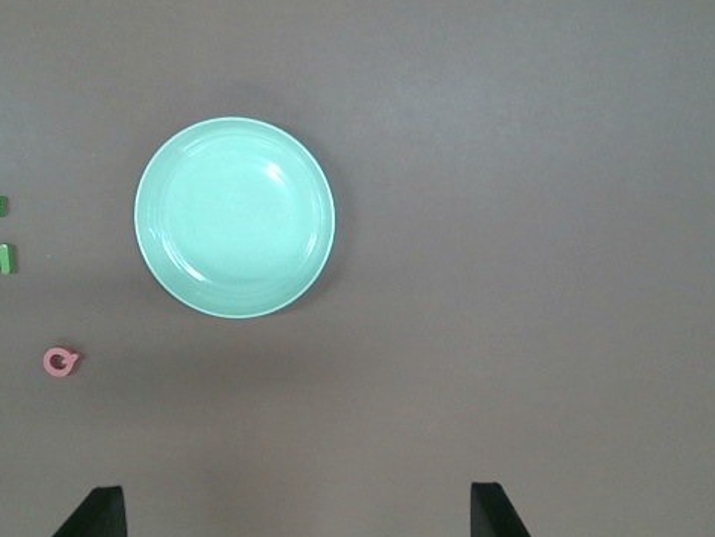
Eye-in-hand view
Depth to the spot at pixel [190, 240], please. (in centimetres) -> roughly 59.5 centimetres
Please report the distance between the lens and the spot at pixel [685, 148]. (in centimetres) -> roughly 59.8 centimetres
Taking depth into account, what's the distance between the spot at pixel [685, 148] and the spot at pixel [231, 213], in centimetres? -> roughly 46.3 centimetres
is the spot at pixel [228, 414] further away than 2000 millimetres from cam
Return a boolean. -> false
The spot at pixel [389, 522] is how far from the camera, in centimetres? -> roughly 65.4 centimetres
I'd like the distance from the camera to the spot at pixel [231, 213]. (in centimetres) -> roughly 59.3 centimetres
